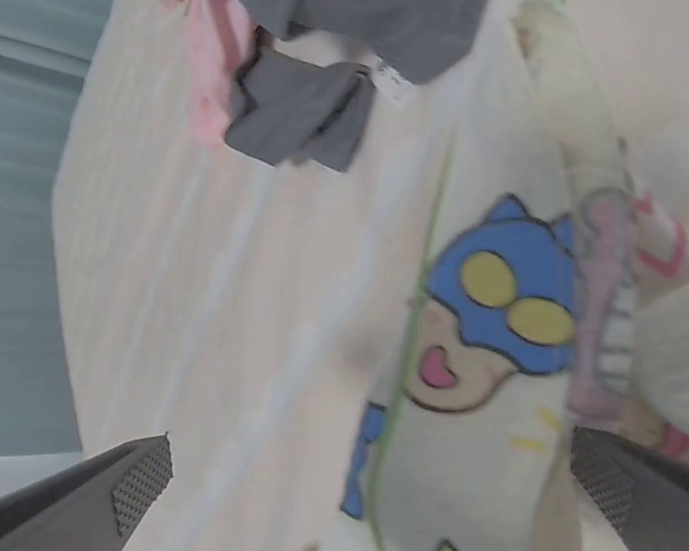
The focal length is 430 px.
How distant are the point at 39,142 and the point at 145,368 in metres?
1.068

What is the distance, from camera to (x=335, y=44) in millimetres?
164

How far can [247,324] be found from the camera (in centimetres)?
20.8

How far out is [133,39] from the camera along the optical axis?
480mm

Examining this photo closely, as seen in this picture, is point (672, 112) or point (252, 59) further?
point (252, 59)

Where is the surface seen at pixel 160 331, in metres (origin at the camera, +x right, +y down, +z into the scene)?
(-0.132, 0.042, 0.294)

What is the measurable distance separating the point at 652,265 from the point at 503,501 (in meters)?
0.060

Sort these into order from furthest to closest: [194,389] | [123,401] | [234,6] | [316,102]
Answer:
[123,401], [194,389], [234,6], [316,102]

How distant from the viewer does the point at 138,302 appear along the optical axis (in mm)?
336

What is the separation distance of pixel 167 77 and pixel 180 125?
0.083 meters

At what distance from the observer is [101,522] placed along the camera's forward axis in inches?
2.66

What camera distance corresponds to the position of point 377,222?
151 millimetres

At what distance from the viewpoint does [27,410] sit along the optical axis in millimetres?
1506

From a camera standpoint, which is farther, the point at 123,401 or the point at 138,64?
the point at 138,64

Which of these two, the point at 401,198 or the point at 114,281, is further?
the point at 114,281

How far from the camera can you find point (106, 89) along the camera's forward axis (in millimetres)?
558

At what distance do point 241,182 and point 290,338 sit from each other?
0.302ft

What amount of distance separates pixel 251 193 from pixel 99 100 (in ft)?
1.852

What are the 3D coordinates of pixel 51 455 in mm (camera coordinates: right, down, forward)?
(-1344, 851, 1686)

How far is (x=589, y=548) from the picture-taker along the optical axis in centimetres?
8.9

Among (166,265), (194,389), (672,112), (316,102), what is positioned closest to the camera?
(672,112)

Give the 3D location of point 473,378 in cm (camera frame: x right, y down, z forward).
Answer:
(2.7, 2.2, 8.7)
